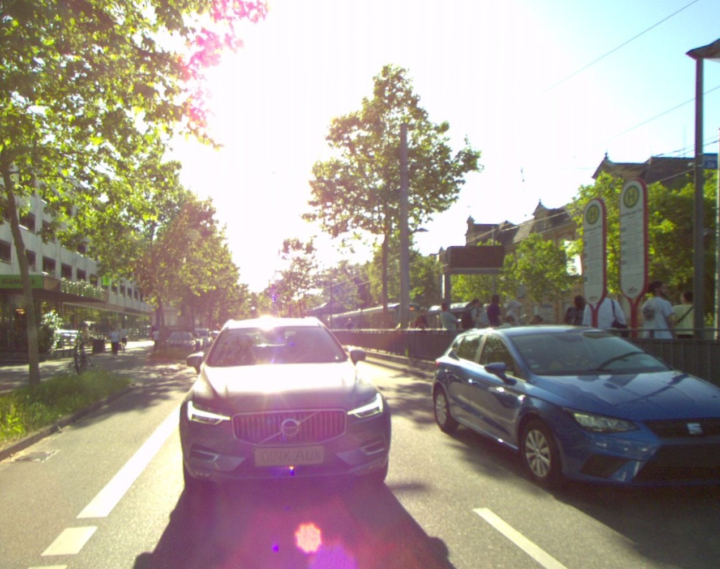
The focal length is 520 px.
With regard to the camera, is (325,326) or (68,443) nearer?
(68,443)

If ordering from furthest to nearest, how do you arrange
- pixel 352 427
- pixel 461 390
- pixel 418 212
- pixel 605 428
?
pixel 418 212
pixel 461 390
pixel 605 428
pixel 352 427

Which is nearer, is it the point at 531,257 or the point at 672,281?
the point at 672,281

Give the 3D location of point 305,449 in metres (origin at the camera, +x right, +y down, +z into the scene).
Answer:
(-0.46, 1.34, 4.04)

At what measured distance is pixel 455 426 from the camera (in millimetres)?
6589

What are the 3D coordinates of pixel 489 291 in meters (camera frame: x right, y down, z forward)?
(13.87, 1.07, 61.07)

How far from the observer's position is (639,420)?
15.9 ft

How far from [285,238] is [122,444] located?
5118 cm

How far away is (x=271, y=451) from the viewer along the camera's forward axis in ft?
13.1

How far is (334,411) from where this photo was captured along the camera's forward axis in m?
4.25

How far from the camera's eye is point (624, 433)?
461cm

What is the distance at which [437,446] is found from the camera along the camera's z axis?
22.8 ft

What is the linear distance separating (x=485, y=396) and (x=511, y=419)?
0.60m

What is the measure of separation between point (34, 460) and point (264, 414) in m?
4.33

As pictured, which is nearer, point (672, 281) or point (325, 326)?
point (325, 326)

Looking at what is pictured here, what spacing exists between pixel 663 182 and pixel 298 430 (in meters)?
63.3

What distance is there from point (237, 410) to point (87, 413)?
670 cm

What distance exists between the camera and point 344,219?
87.8 ft

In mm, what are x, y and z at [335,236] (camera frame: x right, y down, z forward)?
(-1396, -2241, 25439)

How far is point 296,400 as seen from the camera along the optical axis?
14.5 ft

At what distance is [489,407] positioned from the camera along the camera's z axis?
573cm

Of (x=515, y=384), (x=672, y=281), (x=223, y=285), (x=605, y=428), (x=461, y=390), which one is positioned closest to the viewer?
(x=605, y=428)

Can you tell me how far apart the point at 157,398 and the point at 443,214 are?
18.5 meters
